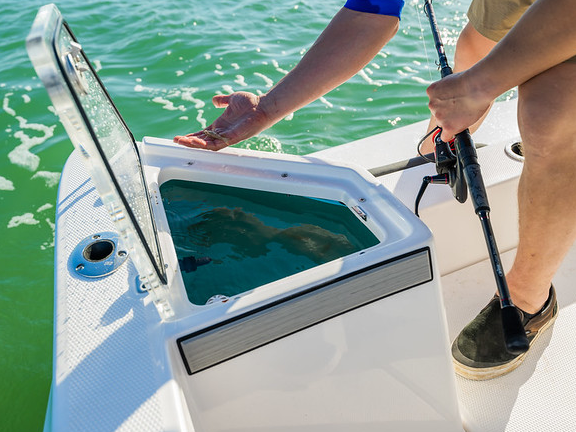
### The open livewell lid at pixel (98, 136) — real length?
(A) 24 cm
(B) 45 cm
(B)

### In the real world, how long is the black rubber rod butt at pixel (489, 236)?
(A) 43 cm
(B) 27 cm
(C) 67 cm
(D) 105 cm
(A)

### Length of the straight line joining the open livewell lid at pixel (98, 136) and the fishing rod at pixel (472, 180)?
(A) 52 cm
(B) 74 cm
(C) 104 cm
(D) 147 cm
(B)

